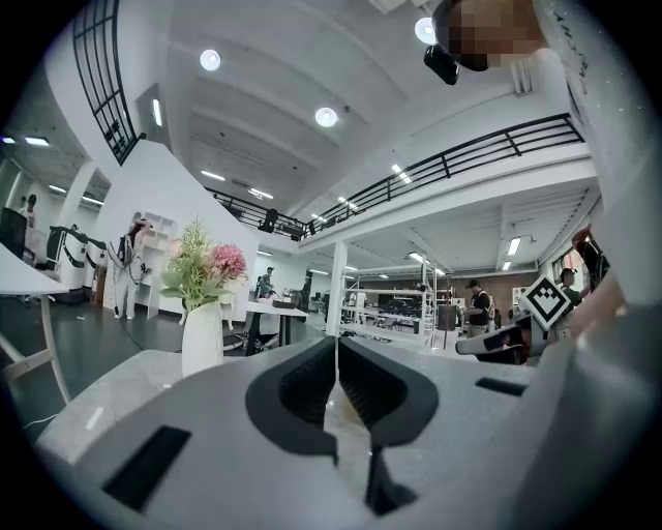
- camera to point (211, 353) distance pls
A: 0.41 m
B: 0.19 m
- B
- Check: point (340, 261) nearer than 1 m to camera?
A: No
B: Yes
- A
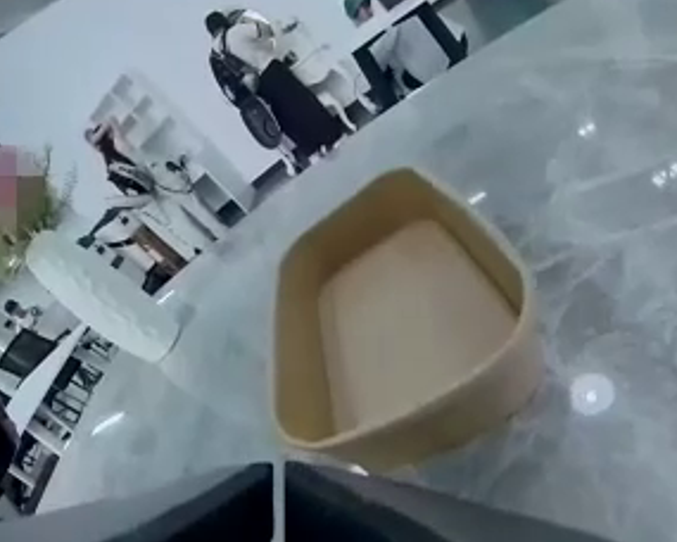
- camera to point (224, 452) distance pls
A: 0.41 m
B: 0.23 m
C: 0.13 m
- B
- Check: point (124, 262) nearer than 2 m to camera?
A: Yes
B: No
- B
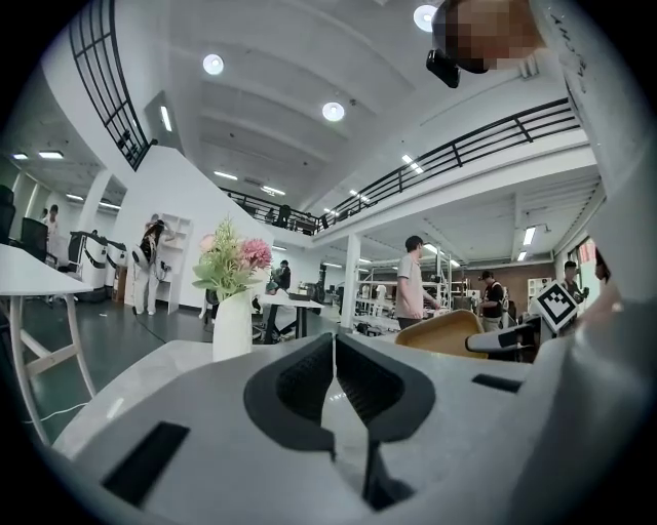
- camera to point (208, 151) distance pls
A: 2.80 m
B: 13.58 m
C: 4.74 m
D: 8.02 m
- C
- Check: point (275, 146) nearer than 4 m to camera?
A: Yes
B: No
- B
